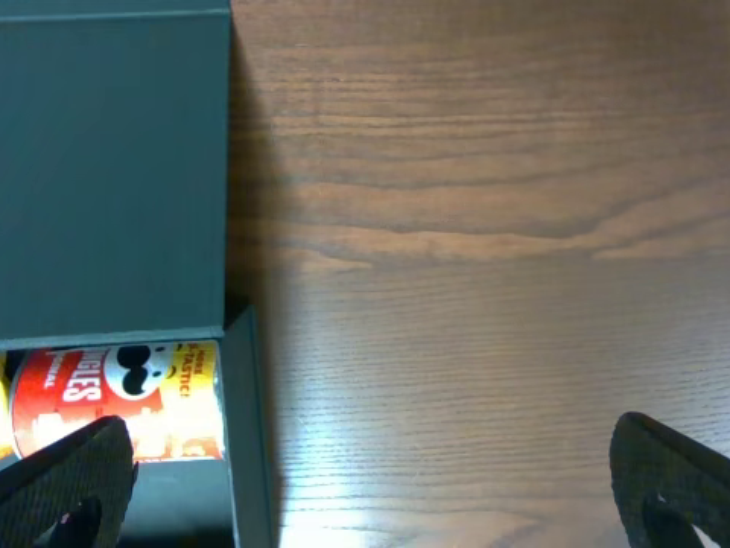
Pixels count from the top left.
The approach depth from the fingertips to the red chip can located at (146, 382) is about 0.119 m.
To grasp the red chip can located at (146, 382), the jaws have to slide left.
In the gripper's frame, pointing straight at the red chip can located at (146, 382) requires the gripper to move down.
